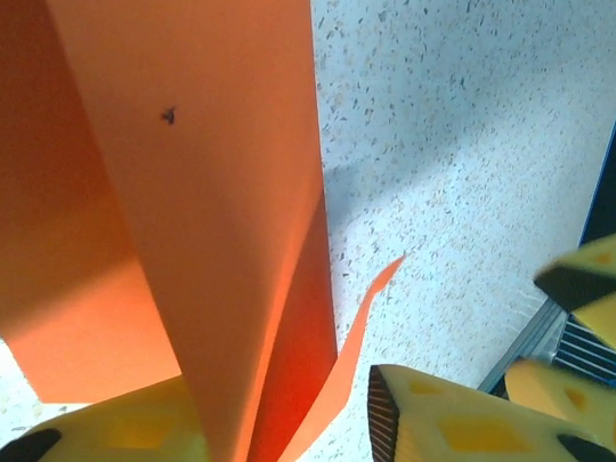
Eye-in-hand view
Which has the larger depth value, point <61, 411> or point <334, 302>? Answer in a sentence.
Point <334, 302> sits farther back.
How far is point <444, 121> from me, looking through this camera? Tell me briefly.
Somewhere near 20.4 cm.
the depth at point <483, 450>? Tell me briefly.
Estimated at 6.7 cm.
